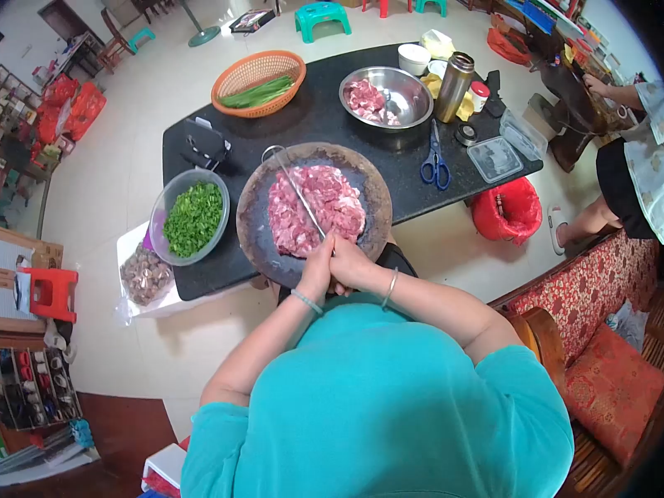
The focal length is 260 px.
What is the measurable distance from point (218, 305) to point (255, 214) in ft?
2.248

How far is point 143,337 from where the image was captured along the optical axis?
1077mm

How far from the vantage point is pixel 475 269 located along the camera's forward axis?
3.120 feet

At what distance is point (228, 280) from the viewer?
56.5 cm

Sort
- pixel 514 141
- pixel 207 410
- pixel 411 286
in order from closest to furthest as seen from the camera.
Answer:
pixel 207 410
pixel 411 286
pixel 514 141

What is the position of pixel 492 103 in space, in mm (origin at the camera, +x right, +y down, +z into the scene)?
(539, -472, 610)

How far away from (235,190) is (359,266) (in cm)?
39.4

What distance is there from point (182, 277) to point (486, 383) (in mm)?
653

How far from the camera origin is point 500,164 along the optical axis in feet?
1.818

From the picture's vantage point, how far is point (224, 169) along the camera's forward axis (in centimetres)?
62.9

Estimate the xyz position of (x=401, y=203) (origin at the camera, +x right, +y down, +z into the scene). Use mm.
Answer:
(157, -103, 559)

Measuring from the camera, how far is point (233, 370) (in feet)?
1.013

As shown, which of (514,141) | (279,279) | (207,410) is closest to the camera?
(207,410)

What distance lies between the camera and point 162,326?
1.053 metres

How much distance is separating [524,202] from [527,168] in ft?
1.190

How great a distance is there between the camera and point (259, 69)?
0.652 m

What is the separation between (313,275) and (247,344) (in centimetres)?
14.1

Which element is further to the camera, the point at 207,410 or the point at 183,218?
the point at 183,218

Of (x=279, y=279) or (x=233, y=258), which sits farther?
(x=233, y=258)

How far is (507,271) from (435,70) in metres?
0.825

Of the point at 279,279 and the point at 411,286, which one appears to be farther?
the point at 279,279

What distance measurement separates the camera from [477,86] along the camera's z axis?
1.729 feet

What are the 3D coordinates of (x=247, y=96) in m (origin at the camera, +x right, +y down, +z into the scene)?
(-0.233, -0.440, 0.607)
